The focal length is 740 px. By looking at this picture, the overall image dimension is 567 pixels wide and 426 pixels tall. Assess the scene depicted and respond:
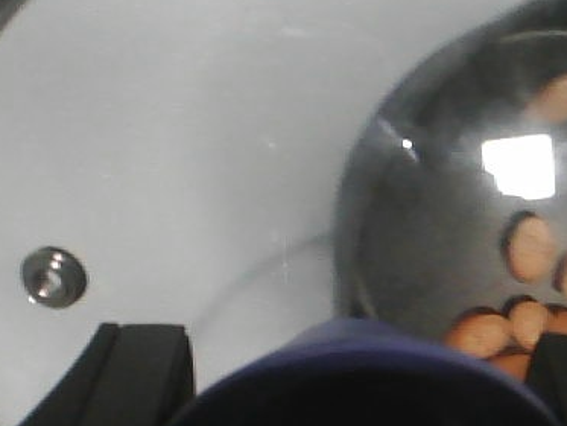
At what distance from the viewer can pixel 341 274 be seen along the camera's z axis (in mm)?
276

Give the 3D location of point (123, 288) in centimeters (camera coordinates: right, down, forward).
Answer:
(-5.8, 2.7, 27.9)

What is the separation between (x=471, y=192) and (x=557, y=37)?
59 millimetres

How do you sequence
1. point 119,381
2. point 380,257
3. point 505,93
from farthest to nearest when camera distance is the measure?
point 380,257 → point 505,93 → point 119,381

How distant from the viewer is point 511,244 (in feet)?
0.877

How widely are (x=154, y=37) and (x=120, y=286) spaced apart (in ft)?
0.295

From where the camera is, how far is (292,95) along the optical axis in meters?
0.270

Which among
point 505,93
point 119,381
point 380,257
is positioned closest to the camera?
point 119,381

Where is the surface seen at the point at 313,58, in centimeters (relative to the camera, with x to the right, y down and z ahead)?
(1.1, -5.5, 26.8)

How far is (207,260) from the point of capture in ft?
0.914

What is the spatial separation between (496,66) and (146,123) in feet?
0.405

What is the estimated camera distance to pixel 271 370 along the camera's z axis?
9.0 centimetres

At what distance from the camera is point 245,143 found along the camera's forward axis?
10.73 inches

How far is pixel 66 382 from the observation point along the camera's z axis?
99mm

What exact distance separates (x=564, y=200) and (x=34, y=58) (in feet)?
0.627

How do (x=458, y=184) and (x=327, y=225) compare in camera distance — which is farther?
(x=327, y=225)

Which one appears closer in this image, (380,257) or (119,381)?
(119,381)

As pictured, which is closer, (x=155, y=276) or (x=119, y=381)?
(x=119, y=381)

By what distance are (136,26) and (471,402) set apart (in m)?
0.208

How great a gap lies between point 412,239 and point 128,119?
10.9 centimetres

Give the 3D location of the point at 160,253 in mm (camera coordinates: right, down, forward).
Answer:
(-44, 15, 277)

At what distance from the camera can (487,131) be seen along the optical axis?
0.248 meters

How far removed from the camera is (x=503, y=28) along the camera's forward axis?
242mm
